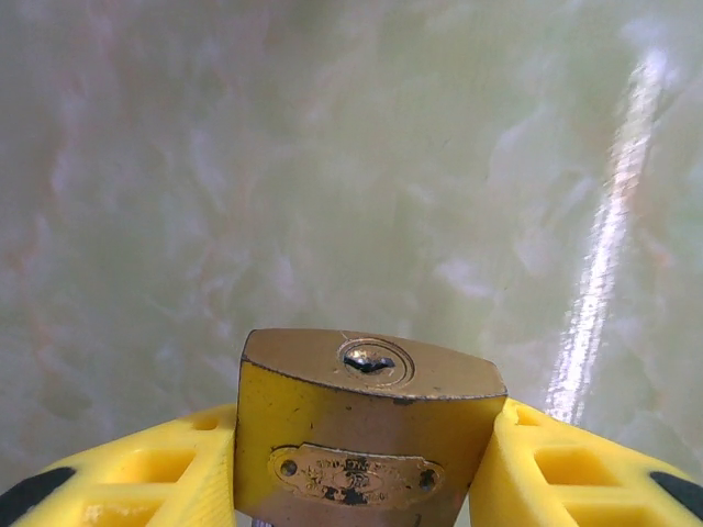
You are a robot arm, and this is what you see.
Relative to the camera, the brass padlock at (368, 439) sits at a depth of 7.2cm.
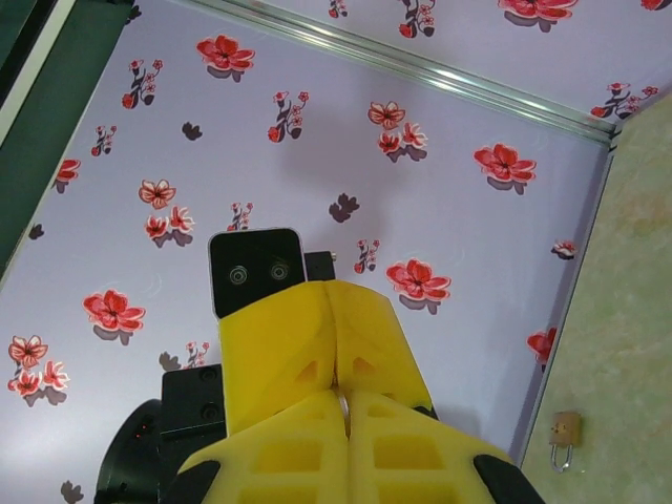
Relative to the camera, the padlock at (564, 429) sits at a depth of 51.6cm.
